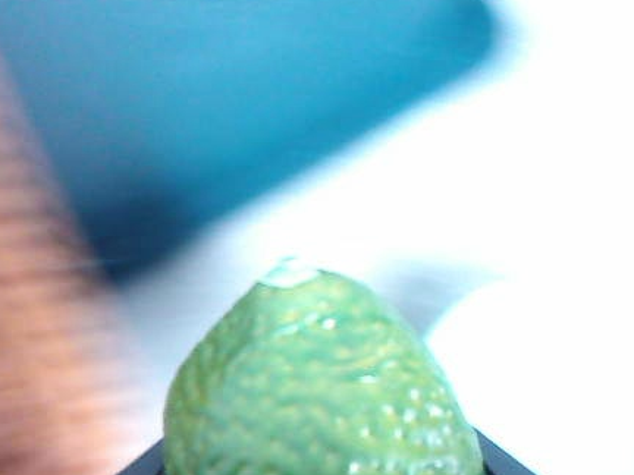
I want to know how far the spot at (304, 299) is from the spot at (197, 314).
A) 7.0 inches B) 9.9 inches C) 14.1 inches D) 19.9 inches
A
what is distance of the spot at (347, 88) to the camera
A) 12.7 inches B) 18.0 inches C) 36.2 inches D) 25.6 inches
A
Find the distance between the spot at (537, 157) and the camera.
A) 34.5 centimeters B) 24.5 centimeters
A
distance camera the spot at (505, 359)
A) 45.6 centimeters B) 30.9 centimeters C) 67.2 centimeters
B
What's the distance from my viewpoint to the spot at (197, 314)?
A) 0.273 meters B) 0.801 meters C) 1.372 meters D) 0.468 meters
A
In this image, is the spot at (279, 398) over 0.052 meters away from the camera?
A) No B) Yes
B
